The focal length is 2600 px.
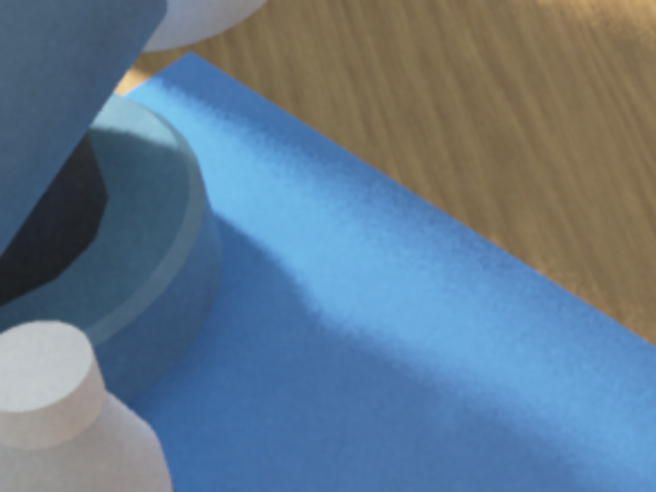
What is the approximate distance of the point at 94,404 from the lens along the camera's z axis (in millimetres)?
613

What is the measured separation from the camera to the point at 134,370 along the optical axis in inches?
30.20

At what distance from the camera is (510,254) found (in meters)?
0.795

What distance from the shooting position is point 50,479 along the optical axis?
2.019 feet

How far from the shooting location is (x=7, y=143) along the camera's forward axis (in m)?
0.706

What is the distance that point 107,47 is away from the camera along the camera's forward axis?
2.455 ft

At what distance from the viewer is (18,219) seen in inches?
28.46

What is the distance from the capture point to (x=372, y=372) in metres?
0.768
